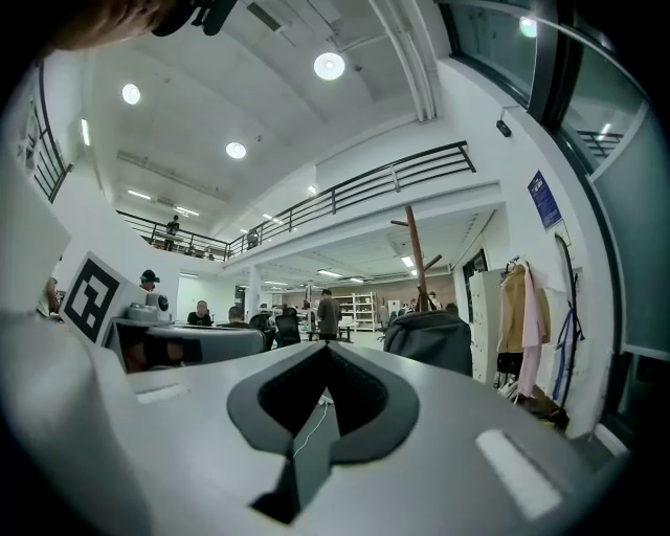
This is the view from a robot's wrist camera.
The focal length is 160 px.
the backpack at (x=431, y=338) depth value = 17.1 in
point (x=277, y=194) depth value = 202.1 in
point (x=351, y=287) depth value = 256.4 in
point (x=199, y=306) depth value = 91.5 in
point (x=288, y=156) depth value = 164.9 in
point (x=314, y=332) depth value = 105.7 in
